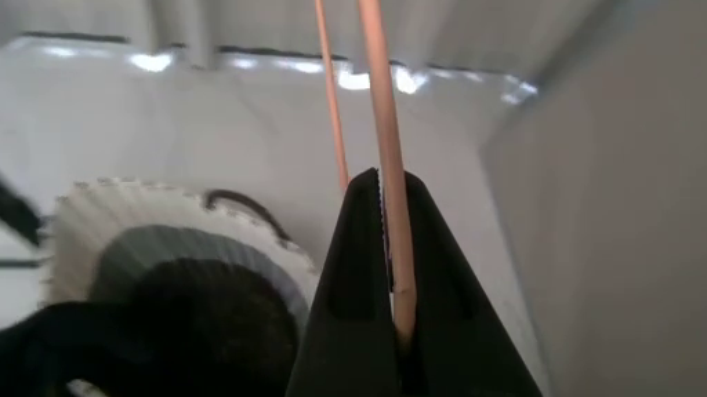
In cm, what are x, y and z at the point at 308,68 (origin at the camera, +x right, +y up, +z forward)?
(-14.5, 41.7, 142.3)

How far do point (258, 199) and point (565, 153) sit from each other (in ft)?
2.61

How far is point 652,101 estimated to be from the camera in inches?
36.25

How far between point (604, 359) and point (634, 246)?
0.27 m

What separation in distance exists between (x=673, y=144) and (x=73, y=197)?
108.0 centimetres

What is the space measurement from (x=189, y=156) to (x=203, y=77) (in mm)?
272

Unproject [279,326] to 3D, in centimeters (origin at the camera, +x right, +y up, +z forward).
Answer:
(-17.1, -29.3, 102.8)

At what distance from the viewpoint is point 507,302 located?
48.49 inches

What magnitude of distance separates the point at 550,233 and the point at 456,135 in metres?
0.45

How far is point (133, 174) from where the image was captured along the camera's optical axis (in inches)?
45.36

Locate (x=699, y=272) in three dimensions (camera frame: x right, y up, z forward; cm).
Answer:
(63.4, -13.5, 82.6)

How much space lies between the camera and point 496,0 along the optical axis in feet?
4.28

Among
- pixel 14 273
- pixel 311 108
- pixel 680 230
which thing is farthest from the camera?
pixel 311 108

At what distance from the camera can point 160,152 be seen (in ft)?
3.94

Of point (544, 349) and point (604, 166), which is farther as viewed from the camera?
point (544, 349)

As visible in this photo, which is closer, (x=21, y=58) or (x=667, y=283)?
(x=667, y=283)

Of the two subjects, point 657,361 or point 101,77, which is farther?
point 101,77

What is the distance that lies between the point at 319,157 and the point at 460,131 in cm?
48.4

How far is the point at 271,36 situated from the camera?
1340mm

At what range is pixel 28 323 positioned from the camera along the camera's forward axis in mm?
519

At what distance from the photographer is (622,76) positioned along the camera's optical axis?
0.99 metres

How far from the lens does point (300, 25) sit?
132.1cm

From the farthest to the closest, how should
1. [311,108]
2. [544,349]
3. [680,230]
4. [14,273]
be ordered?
[311,108]
[544,349]
[14,273]
[680,230]
